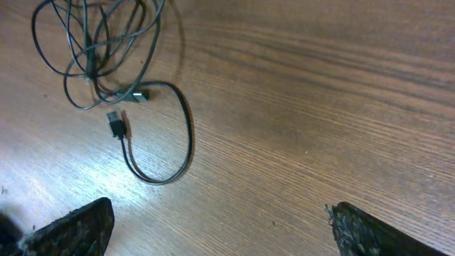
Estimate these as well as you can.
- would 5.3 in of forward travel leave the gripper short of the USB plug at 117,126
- Yes.
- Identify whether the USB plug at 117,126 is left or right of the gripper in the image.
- Left.
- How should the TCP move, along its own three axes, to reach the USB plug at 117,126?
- Left: 5.0 in, down: 1.5 in, forward: 6.7 in.
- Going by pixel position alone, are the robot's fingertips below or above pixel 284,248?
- Above.
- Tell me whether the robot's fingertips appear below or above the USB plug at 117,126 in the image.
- Below.
